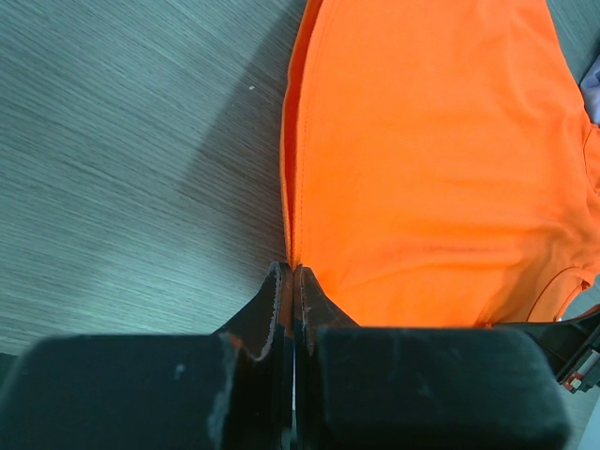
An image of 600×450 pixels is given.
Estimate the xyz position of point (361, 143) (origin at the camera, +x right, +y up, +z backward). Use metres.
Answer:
(0.048, 0.066, -0.293)

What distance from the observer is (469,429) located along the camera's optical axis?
0.03 meters

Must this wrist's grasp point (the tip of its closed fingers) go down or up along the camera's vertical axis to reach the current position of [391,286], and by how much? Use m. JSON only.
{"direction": "down", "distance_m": 0.036}

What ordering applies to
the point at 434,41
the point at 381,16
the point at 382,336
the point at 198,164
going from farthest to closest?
the point at 434,41
the point at 381,16
the point at 198,164
the point at 382,336

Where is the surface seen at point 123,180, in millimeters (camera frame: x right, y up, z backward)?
(-109, 29, -225)

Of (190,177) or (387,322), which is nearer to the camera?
(190,177)

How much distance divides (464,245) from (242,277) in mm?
231

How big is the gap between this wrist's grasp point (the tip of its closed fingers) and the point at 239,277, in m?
0.13

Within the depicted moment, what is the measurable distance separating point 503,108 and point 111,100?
35.3 cm

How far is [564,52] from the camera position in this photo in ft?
1.39

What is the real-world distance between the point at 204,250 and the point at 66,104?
120mm

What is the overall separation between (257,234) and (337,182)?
74 mm

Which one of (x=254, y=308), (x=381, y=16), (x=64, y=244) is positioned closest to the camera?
(x=254, y=308)

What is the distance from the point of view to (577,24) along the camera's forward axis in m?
0.43

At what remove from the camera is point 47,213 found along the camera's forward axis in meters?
0.21

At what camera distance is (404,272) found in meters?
0.34

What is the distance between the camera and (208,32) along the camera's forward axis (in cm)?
23.3

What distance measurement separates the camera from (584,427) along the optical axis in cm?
66.0

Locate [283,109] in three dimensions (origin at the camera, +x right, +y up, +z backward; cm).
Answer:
(-1.2, 8.3, -25.8)

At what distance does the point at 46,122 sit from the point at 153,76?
6.5 centimetres

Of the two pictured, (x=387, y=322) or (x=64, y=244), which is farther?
(x=387, y=322)

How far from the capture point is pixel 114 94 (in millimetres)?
214

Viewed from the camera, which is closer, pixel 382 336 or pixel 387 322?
pixel 382 336

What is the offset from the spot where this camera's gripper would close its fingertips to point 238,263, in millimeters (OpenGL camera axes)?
(-43, -9, -123)

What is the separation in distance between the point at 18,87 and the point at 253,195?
147 mm

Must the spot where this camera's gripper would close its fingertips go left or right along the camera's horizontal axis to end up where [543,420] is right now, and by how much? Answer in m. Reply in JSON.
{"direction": "right", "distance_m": 0.023}

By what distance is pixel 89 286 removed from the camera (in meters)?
0.23
